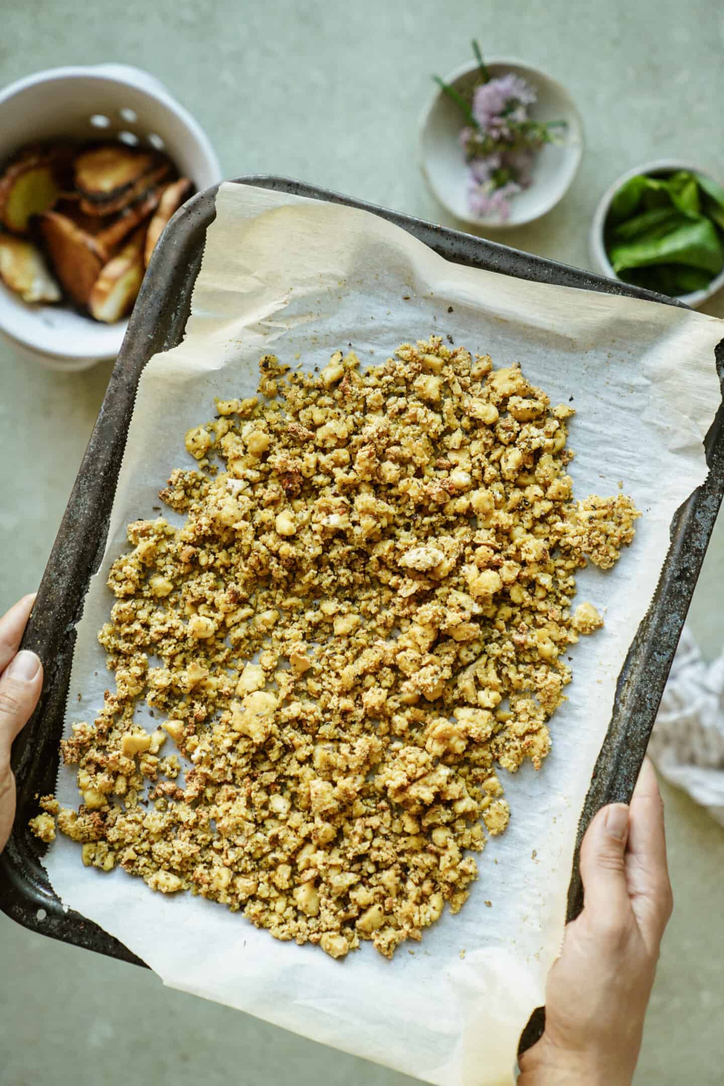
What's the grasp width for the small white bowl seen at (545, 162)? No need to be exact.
98 millimetres.
